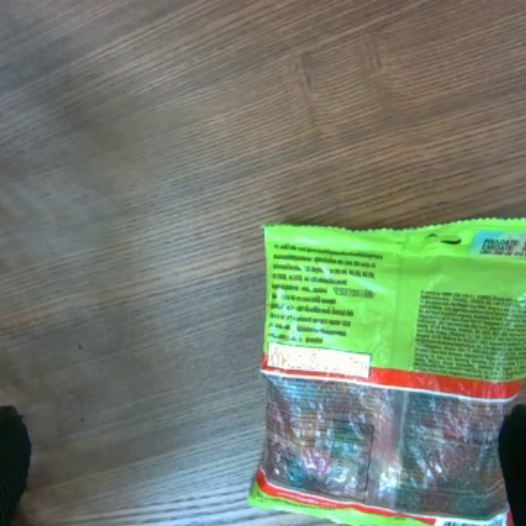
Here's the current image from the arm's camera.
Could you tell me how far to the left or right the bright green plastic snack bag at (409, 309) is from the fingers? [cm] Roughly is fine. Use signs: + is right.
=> 7
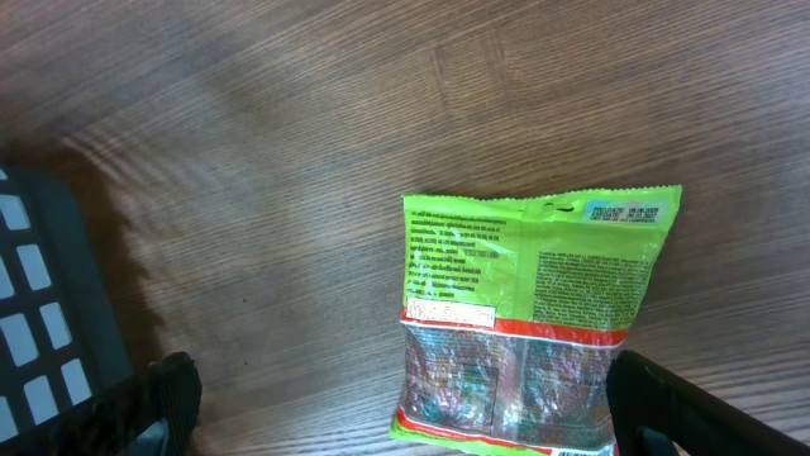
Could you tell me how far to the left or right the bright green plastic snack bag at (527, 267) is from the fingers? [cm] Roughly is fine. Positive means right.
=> 7
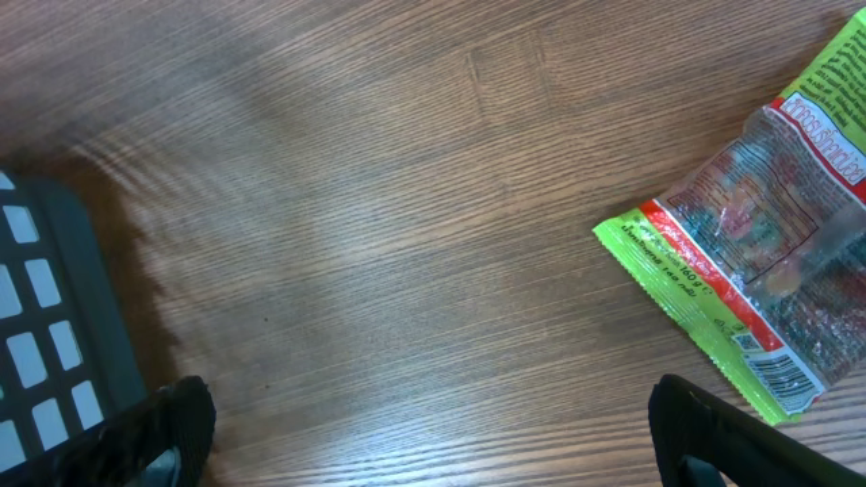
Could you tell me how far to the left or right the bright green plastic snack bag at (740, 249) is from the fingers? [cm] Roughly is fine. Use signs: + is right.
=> 15
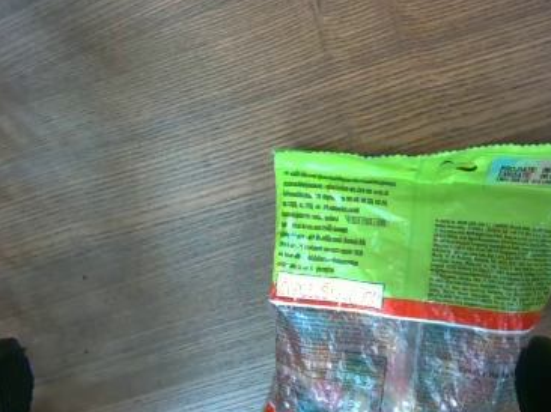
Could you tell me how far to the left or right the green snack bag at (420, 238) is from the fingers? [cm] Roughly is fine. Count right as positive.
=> 7
